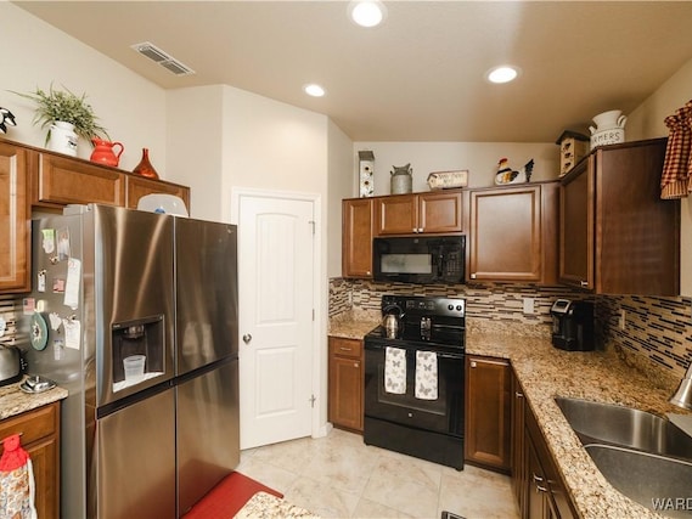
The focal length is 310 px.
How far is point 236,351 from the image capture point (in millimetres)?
2151

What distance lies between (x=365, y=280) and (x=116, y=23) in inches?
105

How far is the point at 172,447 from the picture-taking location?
1.67 m

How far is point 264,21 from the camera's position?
1.54 m

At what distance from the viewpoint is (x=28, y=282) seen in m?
1.42

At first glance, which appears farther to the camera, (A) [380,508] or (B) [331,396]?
(B) [331,396]

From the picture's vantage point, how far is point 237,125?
7.48 ft

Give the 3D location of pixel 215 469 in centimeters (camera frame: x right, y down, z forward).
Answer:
(-86, 138, 197)

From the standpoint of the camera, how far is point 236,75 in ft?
6.83

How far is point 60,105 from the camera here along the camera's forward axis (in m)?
1.64

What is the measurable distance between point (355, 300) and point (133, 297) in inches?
85.8

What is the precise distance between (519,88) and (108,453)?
3.07 metres

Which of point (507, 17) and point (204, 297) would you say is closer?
point (507, 17)

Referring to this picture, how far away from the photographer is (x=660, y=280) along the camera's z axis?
160 cm

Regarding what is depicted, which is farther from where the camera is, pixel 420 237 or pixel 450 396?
pixel 420 237

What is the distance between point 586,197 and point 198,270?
2.29 meters

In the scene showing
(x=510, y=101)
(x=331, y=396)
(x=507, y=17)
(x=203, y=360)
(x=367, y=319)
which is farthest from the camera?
(x=367, y=319)

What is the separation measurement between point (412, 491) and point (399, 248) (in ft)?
5.85

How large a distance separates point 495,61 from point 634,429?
6.37 ft

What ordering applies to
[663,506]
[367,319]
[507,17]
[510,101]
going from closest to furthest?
[663,506]
[507,17]
[510,101]
[367,319]

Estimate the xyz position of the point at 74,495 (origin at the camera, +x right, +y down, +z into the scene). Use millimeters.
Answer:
(-1245, 1080, 1343)

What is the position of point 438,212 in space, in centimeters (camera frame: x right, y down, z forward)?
(79, -41, 270)

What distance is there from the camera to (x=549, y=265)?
2.43m
